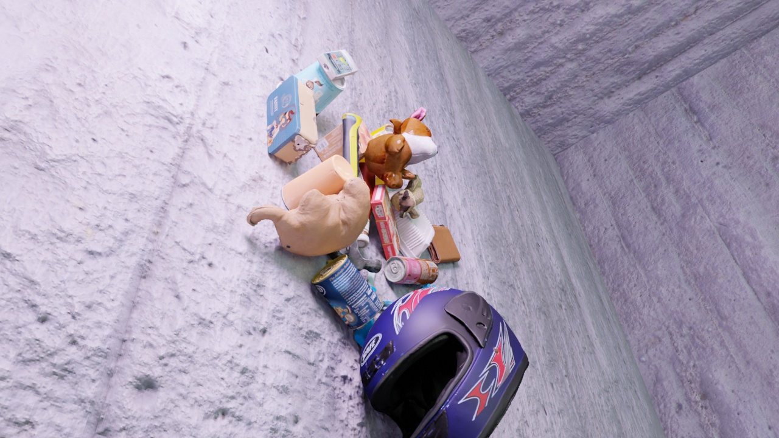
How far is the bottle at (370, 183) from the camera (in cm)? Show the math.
Edge pixels: (363, 160), (361, 248)
Physical span ~ 18.5 cm
Apparent span = sqrt((363 - 361)**2 + (248 - 160)**2) = 88 px
Focal length ~ 560 px
Distance from the camera = focal length * physical span / apparent span = 560 * 18.5 / 88 = 117.7 cm
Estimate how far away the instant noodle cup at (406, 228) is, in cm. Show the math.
Edge pixels: (386, 187), (386, 258)
Physical span ~ 17.0 cm
Apparent span = 258 - 187 = 71 px
Distance from the camera = focal length * physical span / apparent span = 560 * 17.0 / 71 = 134.1 cm
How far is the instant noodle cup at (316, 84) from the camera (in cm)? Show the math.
Edge pixels: (309, 65), (332, 101)
Physical span ~ 9.1 cm
Apparent span = sqrt((332 - 309)**2 + (101 - 65)**2) = 43 px
Distance from the camera = focal length * physical span / apparent span = 560 * 9.1 / 43 = 118.5 cm
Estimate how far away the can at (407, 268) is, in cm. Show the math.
Edge pixels: (383, 268), (438, 273)
Physical span ~ 12.0 cm
Apparent span = sqrt((438 - 383)**2 + (273 - 268)**2) = 55 px
Distance from the camera = focal length * physical span / apparent span = 560 * 12.0 / 55 = 122.2 cm
